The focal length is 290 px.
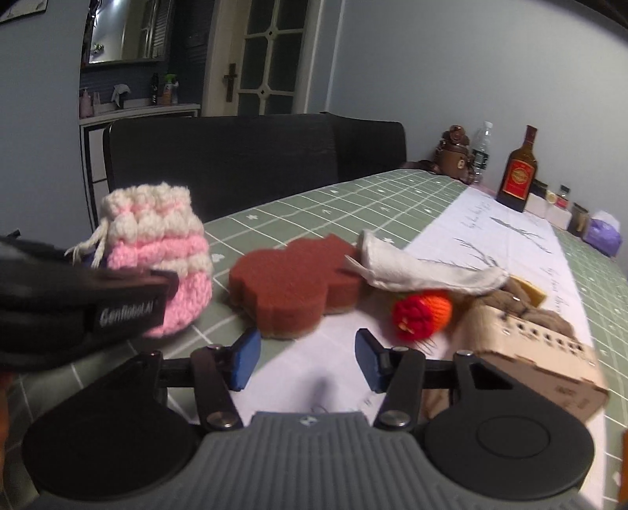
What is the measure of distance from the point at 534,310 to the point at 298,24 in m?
1.584

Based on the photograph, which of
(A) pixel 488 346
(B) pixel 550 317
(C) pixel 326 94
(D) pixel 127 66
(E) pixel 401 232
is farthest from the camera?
(D) pixel 127 66

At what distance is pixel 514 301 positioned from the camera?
20.0 centimetres

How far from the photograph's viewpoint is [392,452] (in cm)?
4.6

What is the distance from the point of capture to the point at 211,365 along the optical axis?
8.2 centimetres

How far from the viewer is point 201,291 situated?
182 millimetres

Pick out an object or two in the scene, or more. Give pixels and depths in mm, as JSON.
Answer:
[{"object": "wooden radio box", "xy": [538, 345], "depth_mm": 120}, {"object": "red-and-orange knitted toy", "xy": [422, 311], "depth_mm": 199}, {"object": "brown-red sponge", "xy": [290, 274], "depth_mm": 219}, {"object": "bottle", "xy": [517, 172], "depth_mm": 645}, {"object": "white cloth", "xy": [424, 270], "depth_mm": 225}, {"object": "brown plush", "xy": [522, 297], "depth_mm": 206}]

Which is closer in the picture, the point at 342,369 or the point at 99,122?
the point at 342,369

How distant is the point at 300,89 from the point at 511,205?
984mm

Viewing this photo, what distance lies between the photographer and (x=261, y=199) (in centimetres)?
43.2

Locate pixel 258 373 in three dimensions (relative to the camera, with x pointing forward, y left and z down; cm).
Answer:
(17.8, 3.3, 6.9)

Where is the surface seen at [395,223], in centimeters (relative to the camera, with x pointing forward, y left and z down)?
(42.4, -12.7, -6.2)

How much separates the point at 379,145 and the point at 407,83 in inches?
16.18

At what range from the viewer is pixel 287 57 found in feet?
4.081

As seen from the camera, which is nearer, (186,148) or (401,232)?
(186,148)

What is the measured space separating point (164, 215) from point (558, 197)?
3.375ft

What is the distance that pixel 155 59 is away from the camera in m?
1.521

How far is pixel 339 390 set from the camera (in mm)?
175
